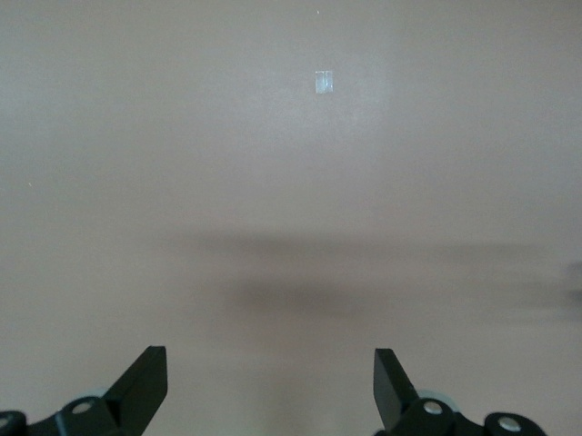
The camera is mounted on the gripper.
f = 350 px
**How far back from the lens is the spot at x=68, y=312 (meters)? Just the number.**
0.588

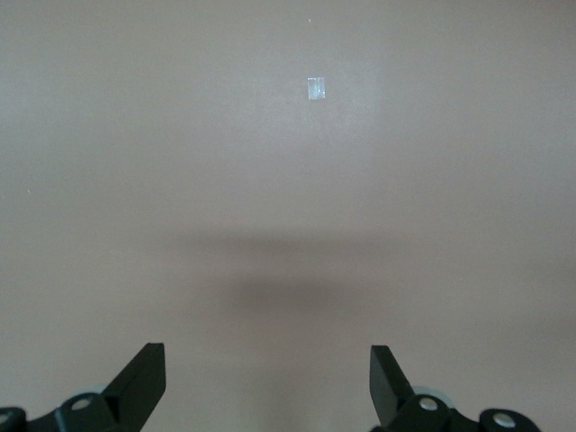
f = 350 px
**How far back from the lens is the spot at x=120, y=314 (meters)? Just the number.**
0.588

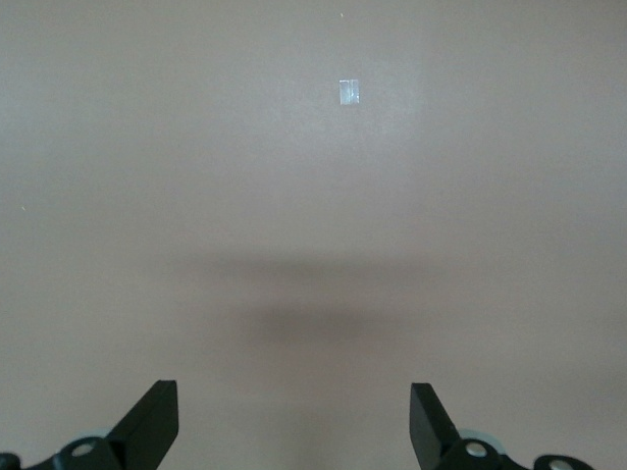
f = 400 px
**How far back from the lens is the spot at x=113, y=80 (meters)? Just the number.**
0.519

